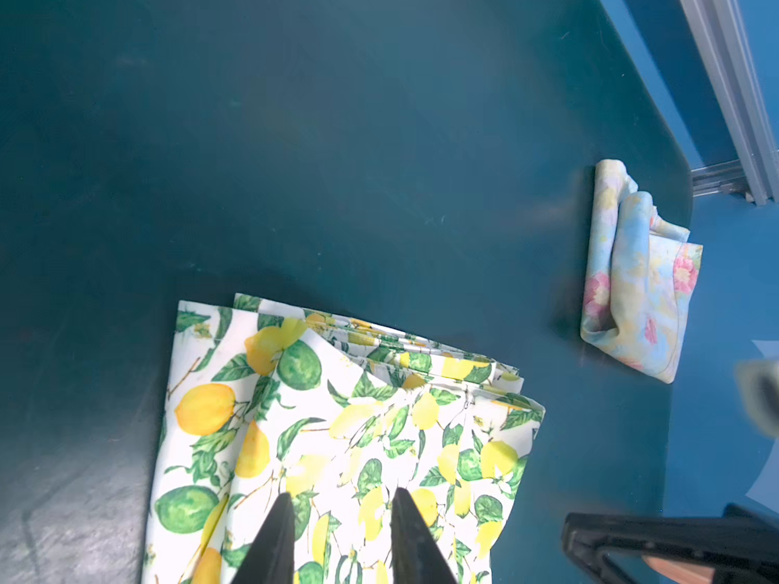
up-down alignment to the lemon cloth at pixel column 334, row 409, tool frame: Down 2.4 cm.
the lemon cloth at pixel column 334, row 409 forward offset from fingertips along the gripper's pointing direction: 4.6 cm.
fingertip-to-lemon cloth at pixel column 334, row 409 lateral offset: Left 0.5 cm.
